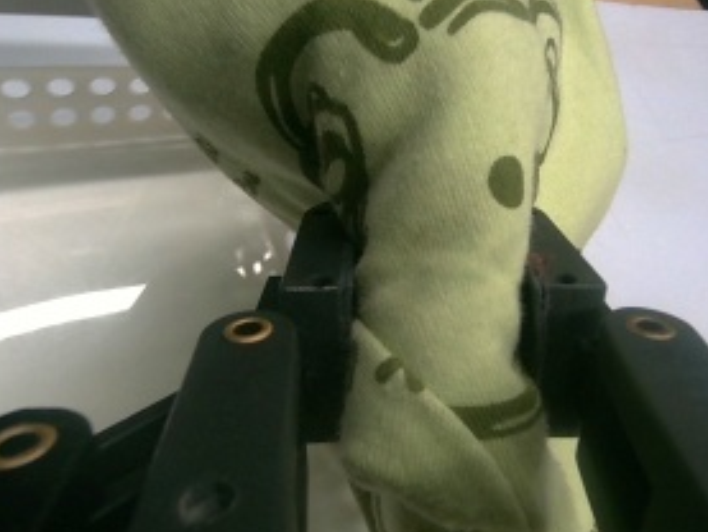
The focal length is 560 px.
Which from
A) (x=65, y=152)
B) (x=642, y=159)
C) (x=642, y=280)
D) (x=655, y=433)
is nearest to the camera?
(x=655, y=433)

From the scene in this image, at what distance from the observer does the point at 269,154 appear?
10.0 centimetres

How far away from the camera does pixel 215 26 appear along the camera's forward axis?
0.09m

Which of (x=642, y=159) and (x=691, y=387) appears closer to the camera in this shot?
(x=691, y=387)

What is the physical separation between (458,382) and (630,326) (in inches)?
1.01

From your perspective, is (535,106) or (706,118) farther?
(706,118)

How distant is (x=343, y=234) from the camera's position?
9.7cm

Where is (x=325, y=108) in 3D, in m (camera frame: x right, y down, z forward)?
(-0.004, -0.024, 0.085)

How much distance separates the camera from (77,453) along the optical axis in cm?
6.0

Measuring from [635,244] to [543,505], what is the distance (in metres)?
0.33

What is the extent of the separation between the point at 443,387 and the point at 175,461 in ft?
0.12

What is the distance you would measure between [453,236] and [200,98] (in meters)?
0.05

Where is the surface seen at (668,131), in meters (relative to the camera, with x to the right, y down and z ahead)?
(0.264, -0.113, 0.450)

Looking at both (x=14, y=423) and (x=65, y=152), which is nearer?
(x=14, y=423)

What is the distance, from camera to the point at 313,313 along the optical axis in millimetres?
82

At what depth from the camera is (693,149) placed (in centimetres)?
45.7

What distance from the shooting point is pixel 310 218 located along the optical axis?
103 mm

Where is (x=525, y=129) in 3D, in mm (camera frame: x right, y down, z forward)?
(25, -20, 80)

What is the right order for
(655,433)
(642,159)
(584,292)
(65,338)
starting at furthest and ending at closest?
(642,159) > (65,338) > (584,292) > (655,433)

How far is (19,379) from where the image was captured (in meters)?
0.20

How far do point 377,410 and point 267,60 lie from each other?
55 mm

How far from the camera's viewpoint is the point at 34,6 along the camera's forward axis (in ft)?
0.83
